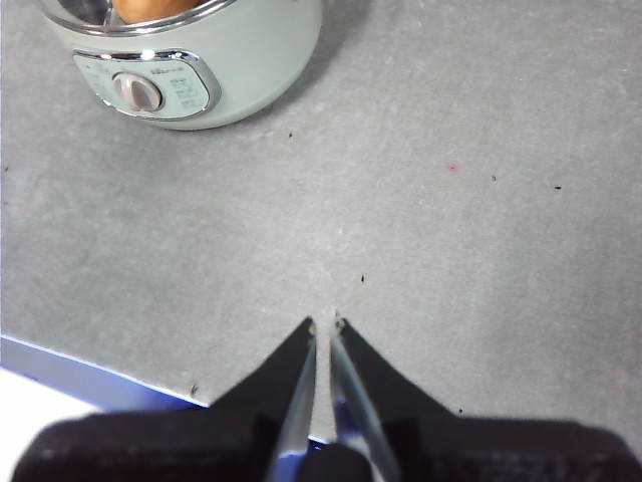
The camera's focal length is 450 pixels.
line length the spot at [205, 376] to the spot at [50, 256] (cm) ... 19.3
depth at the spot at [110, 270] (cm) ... 41.2
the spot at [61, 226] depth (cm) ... 43.4
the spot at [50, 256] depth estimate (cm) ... 42.3
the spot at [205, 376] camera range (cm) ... 36.7
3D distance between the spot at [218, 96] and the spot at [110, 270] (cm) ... 18.4
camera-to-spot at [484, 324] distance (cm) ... 35.6
